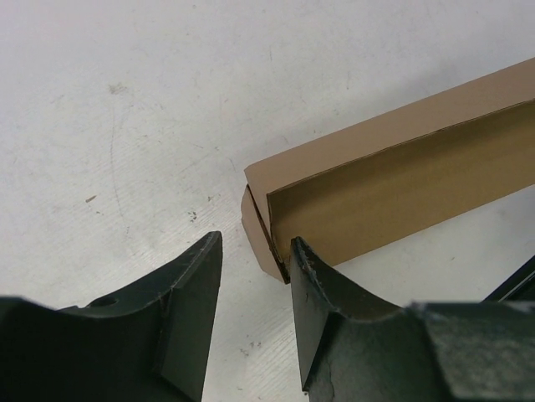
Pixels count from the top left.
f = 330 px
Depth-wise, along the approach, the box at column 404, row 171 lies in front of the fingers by 5.8 cm.
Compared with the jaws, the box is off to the right.
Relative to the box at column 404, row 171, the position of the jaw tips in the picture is lower.
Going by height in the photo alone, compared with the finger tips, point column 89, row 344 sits lower.
